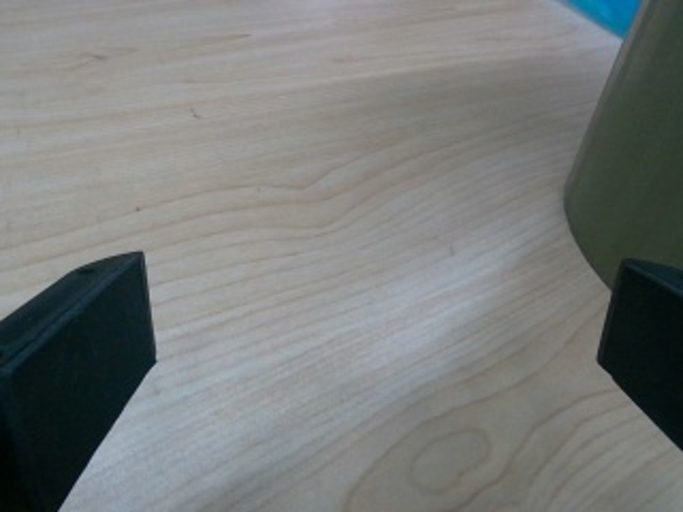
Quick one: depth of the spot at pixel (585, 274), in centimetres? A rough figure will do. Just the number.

18

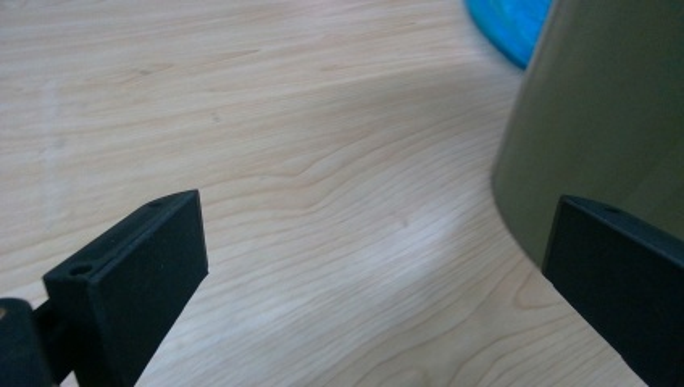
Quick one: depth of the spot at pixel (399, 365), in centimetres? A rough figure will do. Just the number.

13

